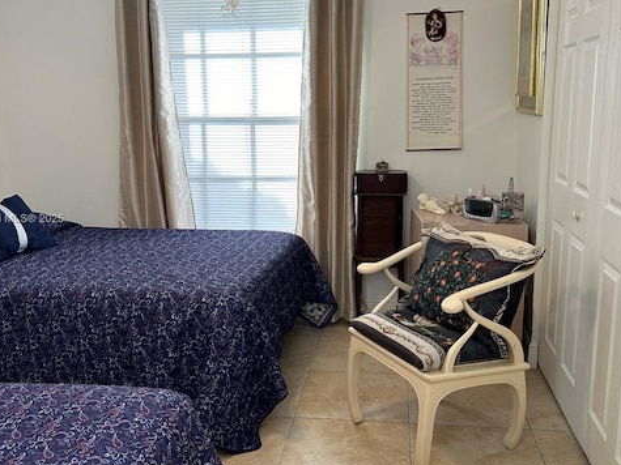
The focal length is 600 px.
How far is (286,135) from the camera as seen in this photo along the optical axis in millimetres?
3764

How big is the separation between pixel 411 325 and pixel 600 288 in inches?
28.2

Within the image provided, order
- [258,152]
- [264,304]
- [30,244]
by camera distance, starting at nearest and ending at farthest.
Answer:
[264,304]
[30,244]
[258,152]

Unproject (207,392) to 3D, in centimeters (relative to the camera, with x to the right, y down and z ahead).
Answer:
(-41, 63, 238)

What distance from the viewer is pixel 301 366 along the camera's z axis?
320 cm

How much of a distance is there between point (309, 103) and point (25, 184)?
201 cm

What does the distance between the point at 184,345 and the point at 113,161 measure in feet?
6.23

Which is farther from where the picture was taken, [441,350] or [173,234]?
[173,234]

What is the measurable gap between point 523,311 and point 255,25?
7.46 feet

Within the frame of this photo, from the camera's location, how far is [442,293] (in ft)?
7.96

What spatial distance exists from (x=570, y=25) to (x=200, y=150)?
7.51ft

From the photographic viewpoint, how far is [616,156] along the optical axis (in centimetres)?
200

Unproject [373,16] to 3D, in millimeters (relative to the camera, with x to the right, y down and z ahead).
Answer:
(368, -1268, 3494)

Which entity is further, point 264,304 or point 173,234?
point 173,234

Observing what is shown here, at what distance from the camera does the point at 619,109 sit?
78.2 inches

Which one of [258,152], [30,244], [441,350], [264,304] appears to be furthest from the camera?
[258,152]

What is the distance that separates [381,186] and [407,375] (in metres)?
1.45

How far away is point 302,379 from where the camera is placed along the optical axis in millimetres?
3055

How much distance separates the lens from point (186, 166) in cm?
386

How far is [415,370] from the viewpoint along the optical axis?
2.22 m

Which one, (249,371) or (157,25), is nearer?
(249,371)

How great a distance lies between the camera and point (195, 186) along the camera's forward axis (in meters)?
3.94

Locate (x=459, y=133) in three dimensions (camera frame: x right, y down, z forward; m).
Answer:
(0.89, -0.59, 3.55)
